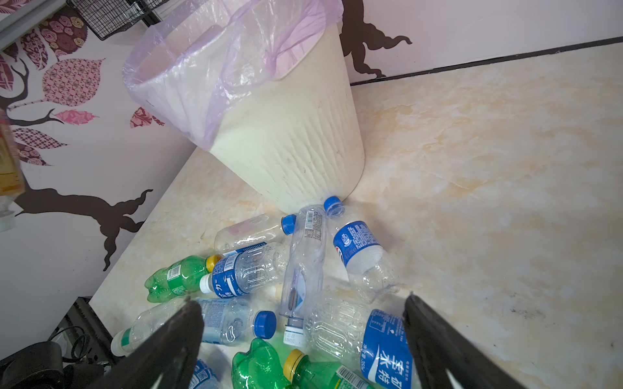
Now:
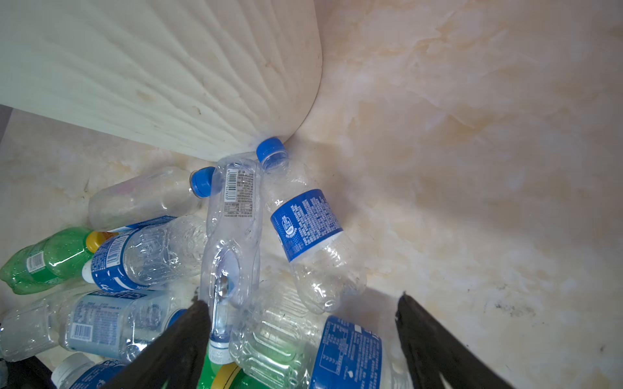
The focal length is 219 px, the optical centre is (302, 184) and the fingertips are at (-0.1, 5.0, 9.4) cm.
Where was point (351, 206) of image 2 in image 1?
[388, 241]
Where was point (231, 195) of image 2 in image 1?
[309, 224]
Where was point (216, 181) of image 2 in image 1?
[298, 222]
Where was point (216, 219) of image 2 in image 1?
[297, 243]
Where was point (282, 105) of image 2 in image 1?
[342, 176]
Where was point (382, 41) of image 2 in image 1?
[401, 146]
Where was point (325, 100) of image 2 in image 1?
[367, 178]
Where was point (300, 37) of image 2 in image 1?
[352, 142]
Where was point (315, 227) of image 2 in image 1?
[363, 239]
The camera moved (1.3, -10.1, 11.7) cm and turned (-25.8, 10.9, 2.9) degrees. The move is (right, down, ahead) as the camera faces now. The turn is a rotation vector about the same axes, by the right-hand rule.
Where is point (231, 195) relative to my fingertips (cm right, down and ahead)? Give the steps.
Same point in image 1: (309, 224)
Lens distortion: small
Corrected for the turn = (309, 224) rotated by (25.8, -10.9, -2.9) degrees = (266, 124)
Disparity in y = 124 - 195 = -71 px
Pixels from centre = 124 - 184 = -60 px
Depth = (focal length * move down - pixels from centre * move ahead) / disparity = (219 * (-10.1) - (-60) * 11.7) / (-71) = (-2211.9 - (-702)) / (-71) = -1509.9 / (-71) = 21.3 cm
Right of the camera = (x - centre x) * depth / focal length = (231 - 302) * 21.3 / 219 = -6.9 cm
Down from the camera = (y - centre y) * depth / focal length = (195 - 184) * 21.3 / 219 = 1.1 cm
From the fingertips = (right, down, depth) - fingertips = (-6.9, 1.1, 21.3) - (-0.1, 5.0, 9.4) = (-6.8, -3.9, 11.9) cm
If I closed now, would that point be between the fingertips? no
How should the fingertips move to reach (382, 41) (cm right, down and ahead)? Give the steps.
Same point in image 1: (401, 146)
Lens distortion: small, but non-square pixels can throw off triangulation
Depth by eye ≈ 24.1 cm
Right of the camera ≈ 8.9 cm
Down from the camera ≈ -14.7 cm
From the fingertips = (right, down, depth) - fingertips = (8.9, -14.7, 24.1) - (-0.1, 5.0, 9.4) = (9.0, -19.7, 14.7) cm
If I closed now, would that point be between the fingertips? no
